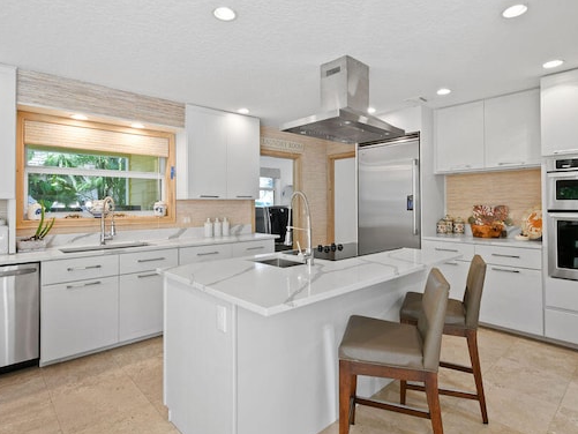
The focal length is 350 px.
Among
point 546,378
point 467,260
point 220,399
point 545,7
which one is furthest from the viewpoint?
point 467,260

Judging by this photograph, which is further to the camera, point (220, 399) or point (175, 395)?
point (175, 395)

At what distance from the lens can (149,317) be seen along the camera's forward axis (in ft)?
11.1

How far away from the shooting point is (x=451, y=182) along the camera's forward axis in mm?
4308

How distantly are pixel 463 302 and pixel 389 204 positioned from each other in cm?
224

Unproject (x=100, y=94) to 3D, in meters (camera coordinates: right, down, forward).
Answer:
(-1.80, -1.18, 3.34)

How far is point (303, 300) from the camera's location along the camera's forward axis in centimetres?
144

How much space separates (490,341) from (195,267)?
281cm

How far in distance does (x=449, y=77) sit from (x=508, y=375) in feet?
8.22

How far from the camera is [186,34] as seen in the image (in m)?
2.32

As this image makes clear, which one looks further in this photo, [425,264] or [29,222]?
[29,222]

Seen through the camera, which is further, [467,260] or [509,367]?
[467,260]

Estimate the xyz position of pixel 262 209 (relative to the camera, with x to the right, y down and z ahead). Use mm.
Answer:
(-417, -126, 5519)

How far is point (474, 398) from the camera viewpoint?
197 centimetres

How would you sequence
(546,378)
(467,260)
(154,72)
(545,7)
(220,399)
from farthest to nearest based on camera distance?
(467,260) → (154,72) → (546,378) → (545,7) → (220,399)

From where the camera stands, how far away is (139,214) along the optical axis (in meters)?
3.99

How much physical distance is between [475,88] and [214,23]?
8.57 feet

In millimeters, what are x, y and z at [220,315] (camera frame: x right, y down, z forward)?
(-314, 455, 1633)

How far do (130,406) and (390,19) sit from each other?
2946 millimetres

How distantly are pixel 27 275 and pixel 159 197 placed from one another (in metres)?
1.66

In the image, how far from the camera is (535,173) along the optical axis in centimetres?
361

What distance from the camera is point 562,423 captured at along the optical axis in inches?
79.9

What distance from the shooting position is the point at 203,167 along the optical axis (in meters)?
4.03
